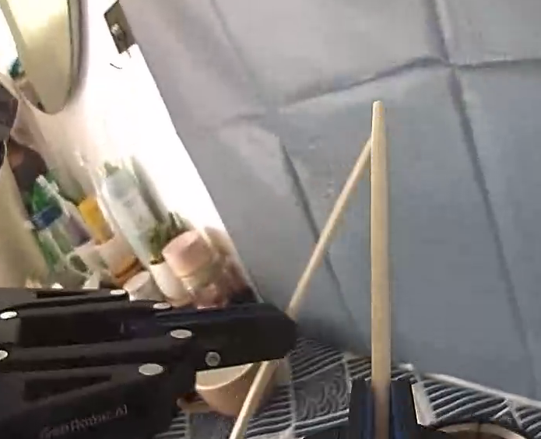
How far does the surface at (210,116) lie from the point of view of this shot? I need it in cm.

49.2 cm.

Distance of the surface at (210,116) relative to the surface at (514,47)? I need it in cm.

32.9 cm.

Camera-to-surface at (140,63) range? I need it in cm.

55.0 cm.

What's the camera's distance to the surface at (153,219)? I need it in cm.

73.4 cm.

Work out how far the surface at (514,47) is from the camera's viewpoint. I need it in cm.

22.6 cm.

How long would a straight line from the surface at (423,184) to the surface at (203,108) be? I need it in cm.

26.1 cm.

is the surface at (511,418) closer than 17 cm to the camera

No.

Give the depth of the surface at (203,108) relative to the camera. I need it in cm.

49.5 cm.

